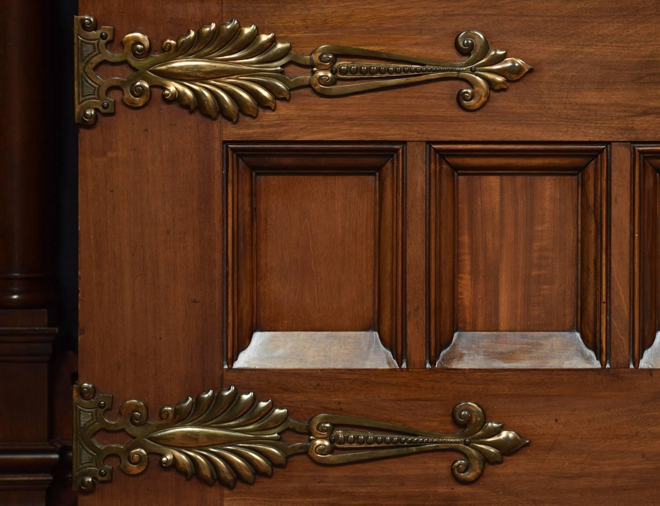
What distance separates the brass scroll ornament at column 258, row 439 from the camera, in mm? The camera is 1050 mm from the brass scroll ornament at column 258, row 439.
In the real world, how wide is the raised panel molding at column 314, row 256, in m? That'd be about 0.199 m.
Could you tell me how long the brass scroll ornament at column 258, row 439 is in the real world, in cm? Around 50.1 cm long.
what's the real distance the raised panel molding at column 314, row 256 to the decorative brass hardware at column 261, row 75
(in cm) Roughly 20.9 cm.
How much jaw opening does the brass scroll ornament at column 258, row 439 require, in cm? 9.9 cm
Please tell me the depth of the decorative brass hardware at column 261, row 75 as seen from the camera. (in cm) It's 104.6 cm away.
